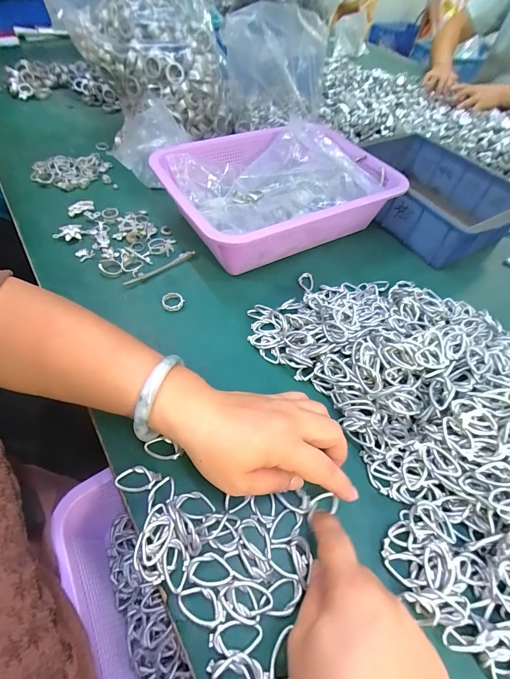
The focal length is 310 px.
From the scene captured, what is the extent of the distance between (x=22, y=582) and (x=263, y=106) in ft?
2.165

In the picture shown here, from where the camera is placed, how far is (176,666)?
250 millimetres

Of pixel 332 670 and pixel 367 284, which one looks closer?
pixel 332 670

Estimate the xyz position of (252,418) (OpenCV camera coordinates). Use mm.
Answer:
(-2, 56, 221)

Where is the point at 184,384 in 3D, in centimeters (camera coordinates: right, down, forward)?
(-5.3, 3.4, 23.5)

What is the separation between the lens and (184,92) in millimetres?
482

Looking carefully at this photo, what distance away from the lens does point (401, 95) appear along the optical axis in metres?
0.787

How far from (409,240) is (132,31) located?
20.14 inches

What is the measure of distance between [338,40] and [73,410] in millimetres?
1316

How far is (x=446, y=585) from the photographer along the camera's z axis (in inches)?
8.55

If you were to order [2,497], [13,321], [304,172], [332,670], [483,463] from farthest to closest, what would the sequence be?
[304,172], [483,463], [13,321], [2,497], [332,670]

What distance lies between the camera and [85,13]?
0.427 m

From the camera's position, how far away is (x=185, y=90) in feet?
1.577

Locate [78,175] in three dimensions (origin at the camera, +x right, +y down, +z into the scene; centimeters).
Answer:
(-28.6, -26.7, 50.7)

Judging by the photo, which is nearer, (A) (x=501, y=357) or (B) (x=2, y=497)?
(B) (x=2, y=497)

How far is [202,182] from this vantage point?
441 mm

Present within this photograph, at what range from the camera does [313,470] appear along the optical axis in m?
0.215

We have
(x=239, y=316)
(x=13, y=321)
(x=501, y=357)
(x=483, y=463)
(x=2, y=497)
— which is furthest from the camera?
(x=239, y=316)

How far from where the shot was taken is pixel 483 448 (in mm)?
251

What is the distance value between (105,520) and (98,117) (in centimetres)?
76.1

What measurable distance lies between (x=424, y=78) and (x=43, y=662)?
3.949ft

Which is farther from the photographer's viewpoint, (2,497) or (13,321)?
(13,321)

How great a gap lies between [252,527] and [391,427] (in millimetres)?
147
